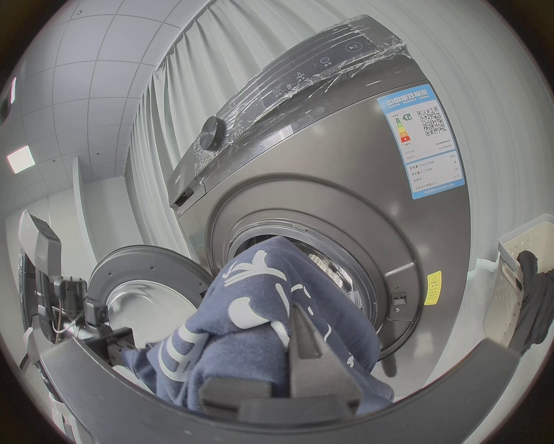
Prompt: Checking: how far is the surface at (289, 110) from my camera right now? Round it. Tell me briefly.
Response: The z-distance from the camera to the surface at (289, 110) is 16 centimetres.

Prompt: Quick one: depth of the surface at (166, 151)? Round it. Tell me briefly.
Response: Along the camera's viewing axis, the surface at (166, 151) is 122 centimetres out.

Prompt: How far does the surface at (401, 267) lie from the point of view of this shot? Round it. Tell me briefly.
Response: The z-distance from the camera to the surface at (401, 267) is 15 centimetres.

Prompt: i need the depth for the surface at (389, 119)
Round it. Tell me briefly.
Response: Measured from the camera, the surface at (389, 119) is 11 centimetres away.

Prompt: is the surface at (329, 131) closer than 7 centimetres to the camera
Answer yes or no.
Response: No.

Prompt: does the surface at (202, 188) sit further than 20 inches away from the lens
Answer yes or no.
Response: No.

